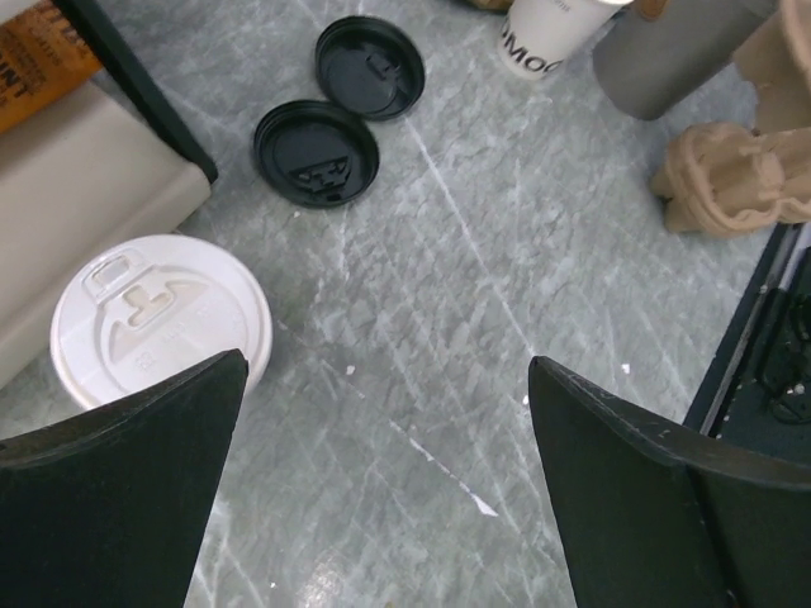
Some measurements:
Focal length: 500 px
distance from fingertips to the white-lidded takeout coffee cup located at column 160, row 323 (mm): 118
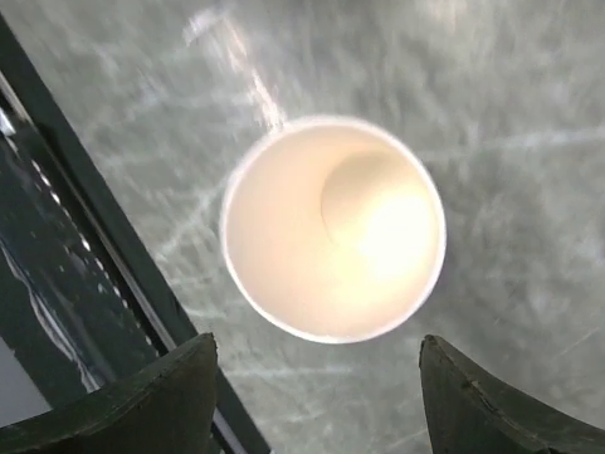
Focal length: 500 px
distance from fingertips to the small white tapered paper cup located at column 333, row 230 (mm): 158
